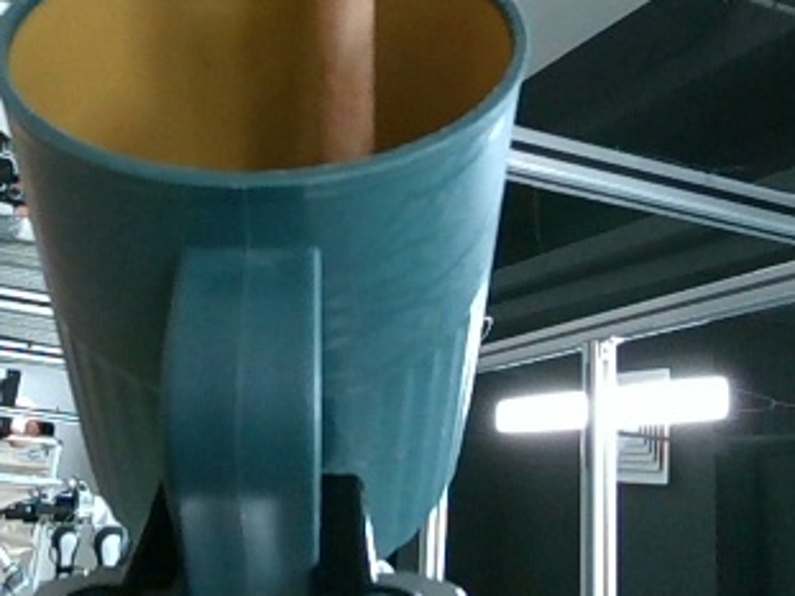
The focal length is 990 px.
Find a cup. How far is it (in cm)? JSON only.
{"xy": [272, 310], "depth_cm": 11.3}
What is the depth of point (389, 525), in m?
0.16
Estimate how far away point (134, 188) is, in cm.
11.6
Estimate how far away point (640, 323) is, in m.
1.50
